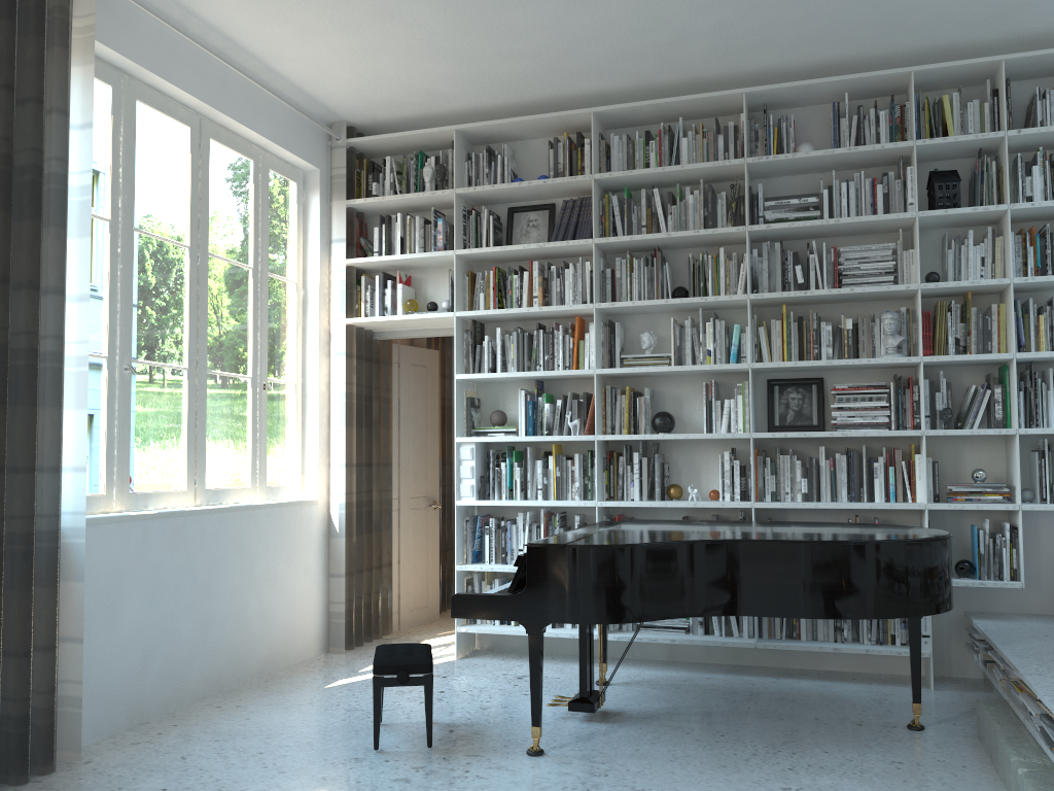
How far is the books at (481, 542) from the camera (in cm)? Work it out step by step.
Edge pixels: (482, 515), (480, 562)
Actual span ≈ 28.4 cm
Span in pixels = √((482 − 480)² + (562 − 515)²) = 47 px
Focal length ≈ 910 px
Distance from the camera = focal length × actual span / span in pixels = 910 × 28.4 / 47 = 549.9 cm
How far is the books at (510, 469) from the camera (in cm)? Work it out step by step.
Edge pixels: (510, 445), (510, 499)
Actual span ≈ 32.0 cm
Span in pixels = 499 − 445 = 54 px
Distance from the camera = focal length × actual span / span in pixels = 910 × 32.0 / 54 = 539.3 cm
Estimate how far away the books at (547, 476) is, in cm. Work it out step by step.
Edge pixels: (547, 451), (548, 500)
Actual span ≈ 28.4 cm
Span in pixels = √((548 − 547)² + (500 − 451)²) = 49 px
Distance from the camera = focal length × actual span / span in pixels = 910 × 28.4 / 49 = 527.4 cm
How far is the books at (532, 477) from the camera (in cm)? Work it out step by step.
Edge pixels: (531, 447), (533, 500)
Actual span ≈ 31.5 cm
Span in pixels = √((533 − 531)² + (500 − 447)²) = 53 px
Distance from the camera = focal length × actual span / span in pixels = 910 × 31.5 / 53 = 540.8 cm
